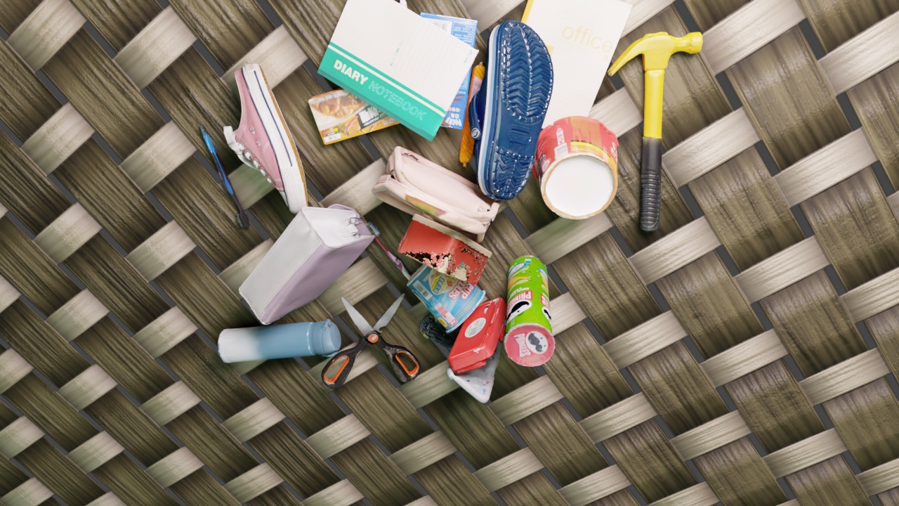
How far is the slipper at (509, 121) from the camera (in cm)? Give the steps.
Edges: (526, 24), (496, 200)
True size across the view ≈ 26.3 cm
Size in pixels = √((526 - 496)² + (200 - 24)²) = 179 px
Focal length ≈ 640 px
Depth = focal length × true size / size in pixels = 640 × 26.3 / 179 = 94.0 cm
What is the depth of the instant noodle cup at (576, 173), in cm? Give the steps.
Edges: (576, 115), (576, 219)
True size across the view ≈ 15.6 cm
Size in pixels = 219 - 115 = 104 px
Depth = focal length × true size / size in pixels = 640 × 15.6 / 104 = 96.0 cm
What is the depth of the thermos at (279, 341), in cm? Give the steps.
Edges: (217, 345), (341, 337)
True size across the view ≈ 22.8 cm
Size in pixels = √((341 - 217)² + (345 - 337)²) = 124 px
Depth = focal length × true size / size in pixels = 640 × 22.8 / 124 = 117.7 cm
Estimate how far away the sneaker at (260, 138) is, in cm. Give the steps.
Edges: (234, 72), (298, 212)
True size across the view ≈ 24.1 cm
Size in pixels = √((298 - 234)² + (212 - 72)²) = 154 px
Depth = focal length × true size / size in pixels = 640 × 24.1 / 154 = 100.2 cm
